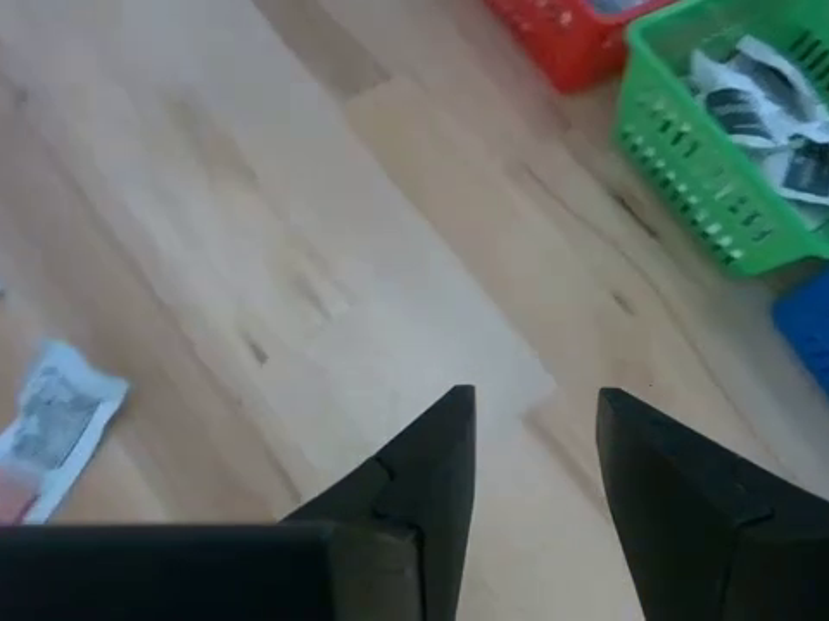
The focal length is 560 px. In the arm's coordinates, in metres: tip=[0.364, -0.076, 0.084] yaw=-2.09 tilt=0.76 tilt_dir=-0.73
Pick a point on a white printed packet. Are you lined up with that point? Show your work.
White printed packet: pixel (6, 485)
Going straight down, the gripper lands at: (462, 464)
Offset right in the picture ≈ -0.137 m
Offset up in the picture ≈ -0.010 m
Picture right, in the arm's axes = (cos(yaw), sin(yaw)) = (cos(-2.09), sin(-2.09)) = (-0.496, -0.868)
Picture up, in the arm's axes = (-sin(yaw), cos(yaw)) = (0.868, -0.496)
Move = offset right × picture right + offset up × picture up = -0.137 × (-0.496, -0.868) + (-0.010) × (0.868, -0.496) = (0.059, 0.124) m
New position = tip + move = (0.364, -0.076) + (0.059, 0.124) = (0.423, 0.048) m
Distance to move = √(0.059² + 0.124²) = 0.137 m
Lined up (within 0.02 m)? 0.137 ≥ 0.02, so no
